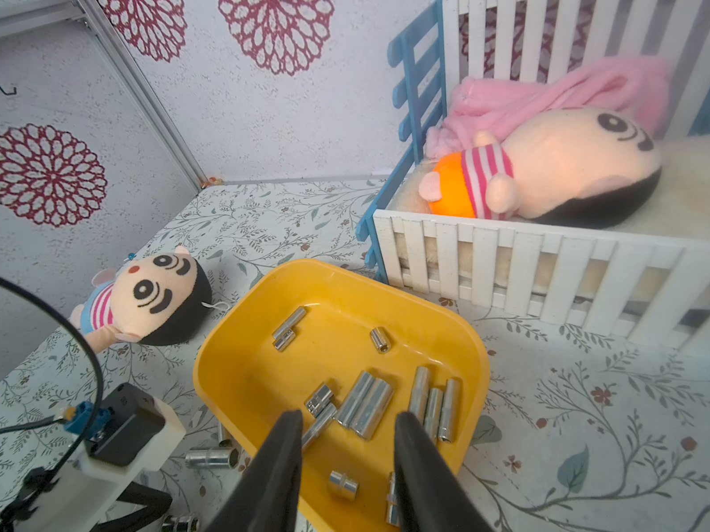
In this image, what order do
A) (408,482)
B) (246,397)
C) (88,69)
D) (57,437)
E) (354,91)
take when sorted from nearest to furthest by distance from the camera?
(408,482)
(246,397)
(57,437)
(354,91)
(88,69)

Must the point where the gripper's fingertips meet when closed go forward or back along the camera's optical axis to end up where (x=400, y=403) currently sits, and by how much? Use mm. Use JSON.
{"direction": "forward", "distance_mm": 178}

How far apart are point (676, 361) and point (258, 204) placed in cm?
60.7

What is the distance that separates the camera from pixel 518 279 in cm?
27.0

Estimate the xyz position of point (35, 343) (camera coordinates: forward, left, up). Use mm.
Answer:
(535, 596, -135)

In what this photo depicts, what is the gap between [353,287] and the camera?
31.6cm

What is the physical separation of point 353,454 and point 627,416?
0.690 feet

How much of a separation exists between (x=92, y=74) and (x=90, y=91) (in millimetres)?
33

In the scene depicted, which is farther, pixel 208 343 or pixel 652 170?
pixel 208 343

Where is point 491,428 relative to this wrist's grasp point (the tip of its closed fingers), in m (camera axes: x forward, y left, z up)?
(0.149, -0.112, -0.073)

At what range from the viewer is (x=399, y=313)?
293mm

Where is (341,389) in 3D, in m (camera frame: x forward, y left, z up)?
(0.297, 0.014, -0.114)

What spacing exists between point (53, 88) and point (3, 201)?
21.4 centimetres

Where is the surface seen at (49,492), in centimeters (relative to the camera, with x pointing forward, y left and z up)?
(18.2, 19.1, -13.3)

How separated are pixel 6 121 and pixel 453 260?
74.4cm

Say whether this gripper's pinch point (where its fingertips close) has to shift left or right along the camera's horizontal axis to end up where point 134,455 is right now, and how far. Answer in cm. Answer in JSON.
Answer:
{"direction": "left", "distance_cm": 14.7}

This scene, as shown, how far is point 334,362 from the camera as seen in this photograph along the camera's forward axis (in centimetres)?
31.8

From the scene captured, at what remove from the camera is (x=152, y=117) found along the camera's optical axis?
67.2cm

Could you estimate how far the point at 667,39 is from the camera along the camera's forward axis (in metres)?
0.312

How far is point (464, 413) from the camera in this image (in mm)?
248

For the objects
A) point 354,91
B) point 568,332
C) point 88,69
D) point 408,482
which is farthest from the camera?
point 88,69

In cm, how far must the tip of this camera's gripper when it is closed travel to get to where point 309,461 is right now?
20.3

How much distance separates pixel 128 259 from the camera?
61.5cm

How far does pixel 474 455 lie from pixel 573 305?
14.6 centimetres

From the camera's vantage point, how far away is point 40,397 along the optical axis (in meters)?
0.399

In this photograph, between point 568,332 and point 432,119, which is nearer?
point 568,332
